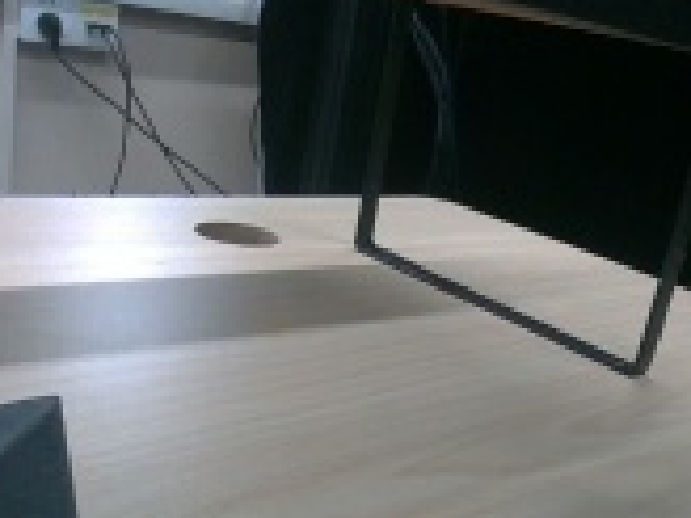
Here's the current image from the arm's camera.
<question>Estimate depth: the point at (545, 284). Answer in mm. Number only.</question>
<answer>607</answer>
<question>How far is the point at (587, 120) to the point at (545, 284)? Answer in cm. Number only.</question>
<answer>82</answer>
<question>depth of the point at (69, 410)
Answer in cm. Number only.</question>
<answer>33</answer>
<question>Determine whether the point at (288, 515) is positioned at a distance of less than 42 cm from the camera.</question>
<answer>Yes</answer>
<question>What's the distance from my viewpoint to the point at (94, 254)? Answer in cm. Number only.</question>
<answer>51</answer>
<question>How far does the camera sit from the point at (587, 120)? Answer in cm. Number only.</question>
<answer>136</answer>
